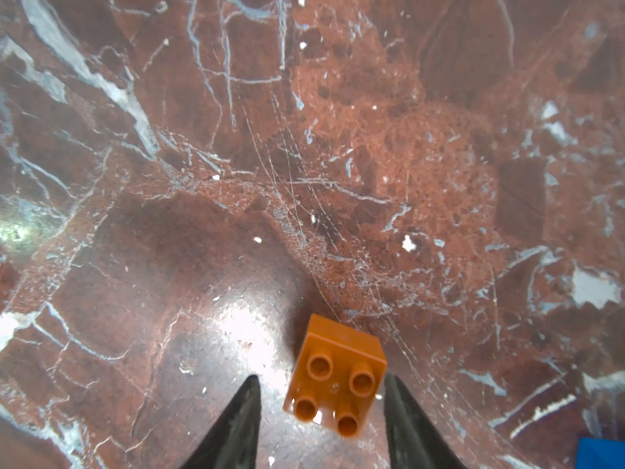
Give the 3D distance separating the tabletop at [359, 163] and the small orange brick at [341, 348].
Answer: 69 mm
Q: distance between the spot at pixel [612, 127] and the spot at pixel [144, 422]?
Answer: 236 mm
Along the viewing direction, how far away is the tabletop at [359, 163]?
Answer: 110 mm
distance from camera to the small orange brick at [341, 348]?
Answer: 97 mm
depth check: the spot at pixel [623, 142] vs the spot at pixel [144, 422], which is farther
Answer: the spot at pixel [144, 422]
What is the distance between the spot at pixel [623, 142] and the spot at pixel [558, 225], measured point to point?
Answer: 38 mm
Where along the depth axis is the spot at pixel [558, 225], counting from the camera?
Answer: 105 mm
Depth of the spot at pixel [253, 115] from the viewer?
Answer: 112 mm
